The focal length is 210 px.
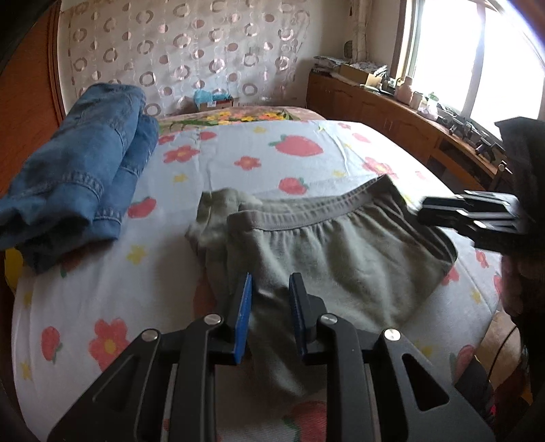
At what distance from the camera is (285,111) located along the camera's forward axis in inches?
49.42

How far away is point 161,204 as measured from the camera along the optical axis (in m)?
0.194

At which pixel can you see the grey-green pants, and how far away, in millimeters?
[334, 252], 146 millimeters

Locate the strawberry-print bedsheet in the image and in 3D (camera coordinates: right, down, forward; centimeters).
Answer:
[273, 160], at (0.3, -8.6, 26.6)

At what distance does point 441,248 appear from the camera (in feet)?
0.499

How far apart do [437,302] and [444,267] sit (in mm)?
33

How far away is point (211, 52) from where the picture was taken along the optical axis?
1.305 meters

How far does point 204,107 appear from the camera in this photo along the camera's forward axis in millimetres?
1505

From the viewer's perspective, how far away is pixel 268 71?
1.579 meters

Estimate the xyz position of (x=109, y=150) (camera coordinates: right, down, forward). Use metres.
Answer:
(-0.149, -0.069, 0.141)

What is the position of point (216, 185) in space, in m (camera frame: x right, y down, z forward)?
(-0.059, -0.044, 0.220)

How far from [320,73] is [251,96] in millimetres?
731

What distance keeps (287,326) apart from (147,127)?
1.065ft

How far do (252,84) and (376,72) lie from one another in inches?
44.91

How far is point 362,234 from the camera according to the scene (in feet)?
0.531

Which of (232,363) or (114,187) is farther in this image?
(114,187)

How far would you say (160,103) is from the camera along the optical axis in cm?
145.9

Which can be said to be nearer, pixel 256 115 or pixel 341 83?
pixel 256 115

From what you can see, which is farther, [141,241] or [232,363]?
[141,241]
